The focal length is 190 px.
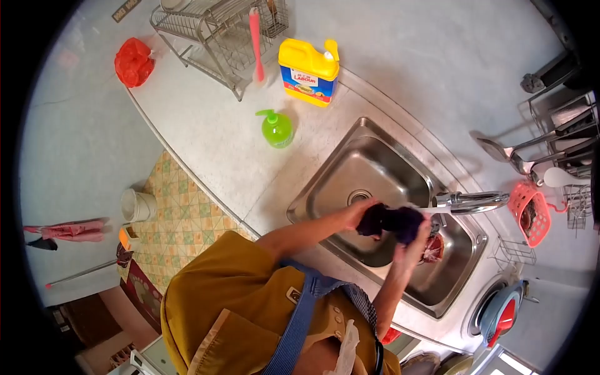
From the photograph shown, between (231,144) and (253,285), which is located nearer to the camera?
(253,285)

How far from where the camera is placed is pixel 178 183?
1.362 meters

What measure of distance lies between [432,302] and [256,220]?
78.1 centimetres

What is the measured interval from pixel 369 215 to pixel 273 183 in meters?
0.290

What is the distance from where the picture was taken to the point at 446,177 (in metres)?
0.550

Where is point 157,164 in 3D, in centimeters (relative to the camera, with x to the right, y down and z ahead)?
(-150.1, -20.7, 137.9)

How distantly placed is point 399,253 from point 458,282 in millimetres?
510

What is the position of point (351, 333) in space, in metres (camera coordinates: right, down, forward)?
(0.047, 0.187, 0.188)

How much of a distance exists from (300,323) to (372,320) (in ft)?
0.493

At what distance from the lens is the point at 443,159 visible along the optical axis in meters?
0.538

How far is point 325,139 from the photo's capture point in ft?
1.814

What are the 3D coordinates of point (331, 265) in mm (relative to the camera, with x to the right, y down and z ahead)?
(51, 230, 522)

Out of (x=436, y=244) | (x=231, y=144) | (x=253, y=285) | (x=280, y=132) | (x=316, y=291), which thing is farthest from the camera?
(x=436, y=244)

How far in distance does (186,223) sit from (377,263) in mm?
1467

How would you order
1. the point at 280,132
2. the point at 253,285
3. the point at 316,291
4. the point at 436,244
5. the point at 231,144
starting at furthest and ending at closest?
the point at 436,244
the point at 231,144
the point at 280,132
the point at 316,291
the point at 253,285

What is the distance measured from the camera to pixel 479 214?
1.783ft

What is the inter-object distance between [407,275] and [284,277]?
0.262 metres

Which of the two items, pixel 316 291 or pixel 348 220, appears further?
pixel 348 220

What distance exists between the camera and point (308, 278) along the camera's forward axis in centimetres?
26.7

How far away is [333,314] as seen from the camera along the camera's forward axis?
0.225 meters

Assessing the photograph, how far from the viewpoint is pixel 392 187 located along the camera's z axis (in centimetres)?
74.3

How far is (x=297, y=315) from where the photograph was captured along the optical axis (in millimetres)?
185
